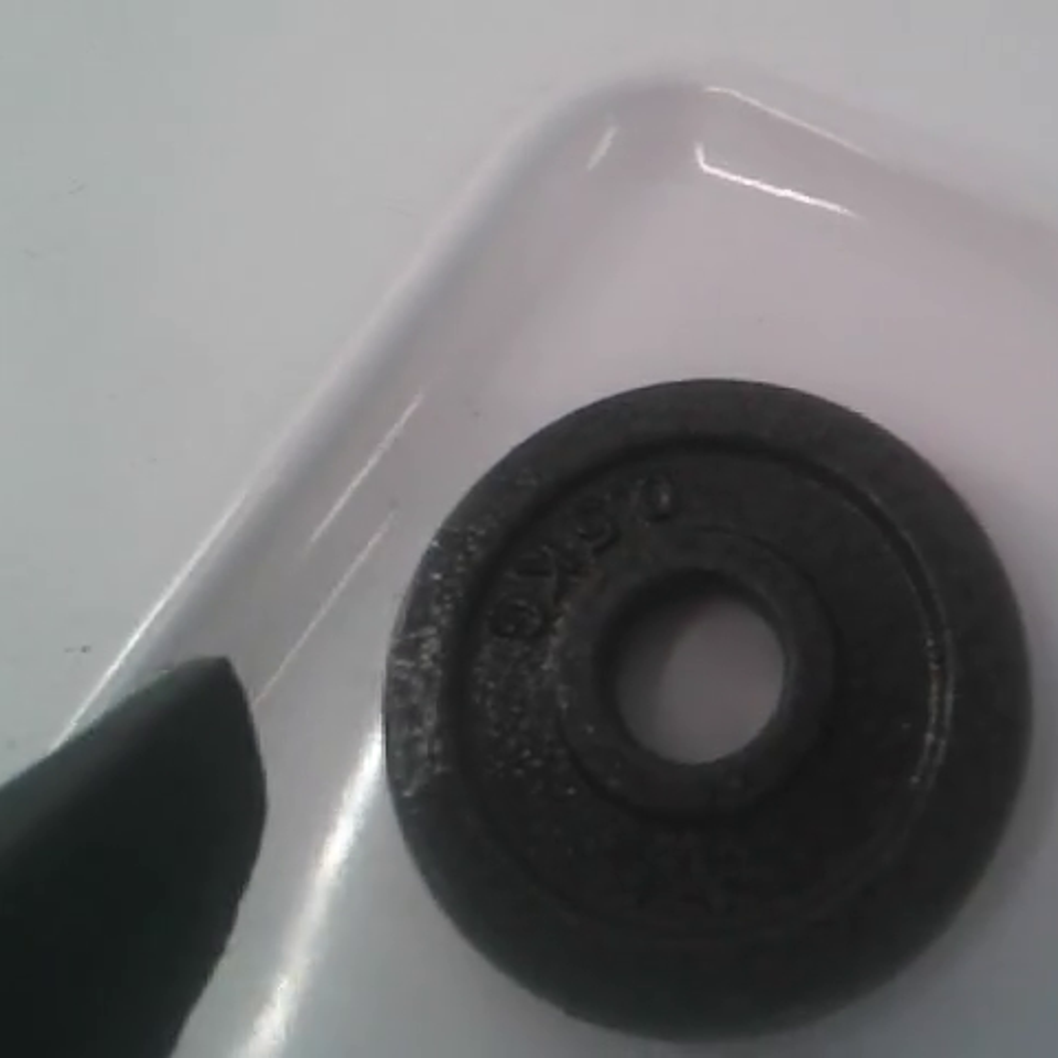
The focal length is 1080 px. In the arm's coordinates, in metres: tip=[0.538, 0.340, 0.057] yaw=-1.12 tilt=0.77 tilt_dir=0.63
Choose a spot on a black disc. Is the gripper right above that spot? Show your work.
Black disc: pixel (735, 893)
Where the gripper would land: (688, 797)
Gap right in the picture: about 0.006 m
Gap up in the picture: about -0.012 m
Picture right, in the arm's axes = (cos(yaw), sin(yaw)) = (cos(-1.12), sin(-1.12)) = (0.436, -0.900)
Picture up, in the arm's axes = (-sin(yaw), cos(yaw)) = (0.900, 0.436)
Move = gap right * picture right + gap up * picture up = 0.006 * (0.436, -0.900) + (-0.012) * (0.900, 0.436) = (-0.008, -0.011) m
New position = tip + move = (0.538, 0.340) + (-0.008, -0.011) = (0.530, 0.329) m
Distance to move = sqrt((-0.008)^2 + (-0.011)^2) = 0.014 m
Lined up (within 0.02 m)? 0.014 < 0.02, so yes
